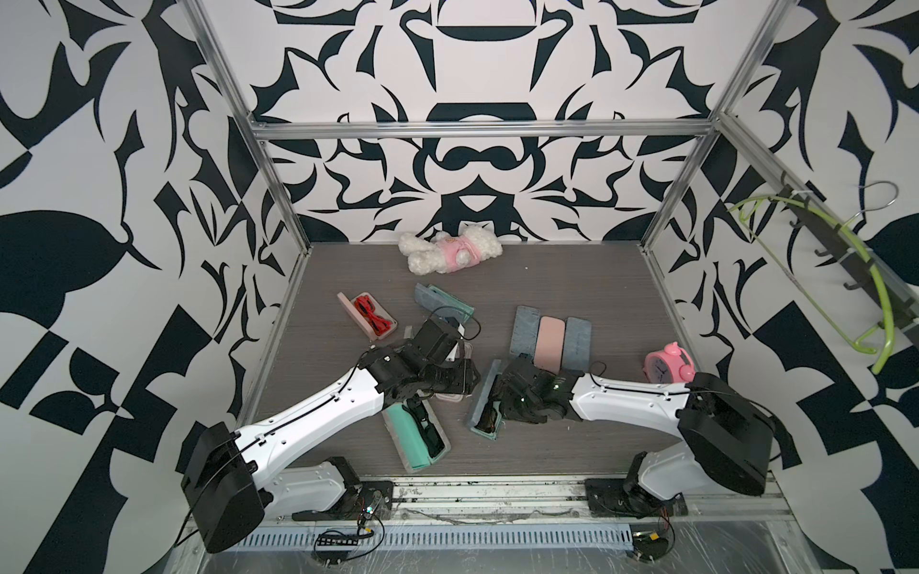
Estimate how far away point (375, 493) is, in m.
0.731
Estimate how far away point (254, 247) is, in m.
0.992
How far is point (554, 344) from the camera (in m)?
0.959
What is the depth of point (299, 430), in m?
0.448
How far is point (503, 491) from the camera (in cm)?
76.7
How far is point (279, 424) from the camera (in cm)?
44.3
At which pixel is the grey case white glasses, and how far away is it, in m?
(527, 318), 1.005 m
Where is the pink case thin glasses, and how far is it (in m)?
(548, 354), 0.942 m
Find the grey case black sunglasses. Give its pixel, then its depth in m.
(487, 420), 0.839 m
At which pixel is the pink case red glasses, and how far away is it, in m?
(364, 307), 1.029 m
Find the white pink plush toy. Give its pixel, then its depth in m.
(445, 251), 1.079 m
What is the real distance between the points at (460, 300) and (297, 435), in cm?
65.9
